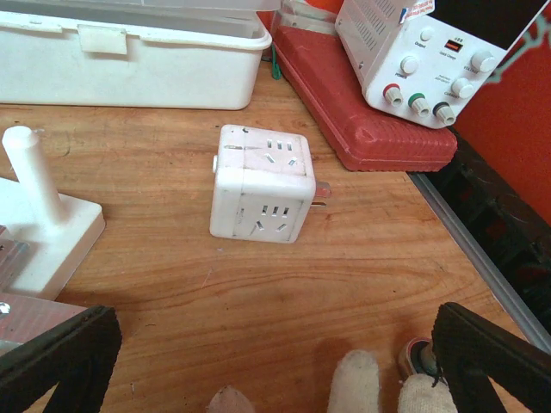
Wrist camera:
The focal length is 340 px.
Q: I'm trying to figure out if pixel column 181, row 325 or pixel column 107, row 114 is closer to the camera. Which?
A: pixel column 181, row 325
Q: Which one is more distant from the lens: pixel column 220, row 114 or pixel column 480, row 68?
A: pixel column 220, row 114
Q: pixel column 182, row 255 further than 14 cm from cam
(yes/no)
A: yes
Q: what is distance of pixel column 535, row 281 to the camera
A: ~26.3 cm
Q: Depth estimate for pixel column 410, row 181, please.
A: ~31.1 cm
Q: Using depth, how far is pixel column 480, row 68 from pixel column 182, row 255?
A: ~26.2 cm
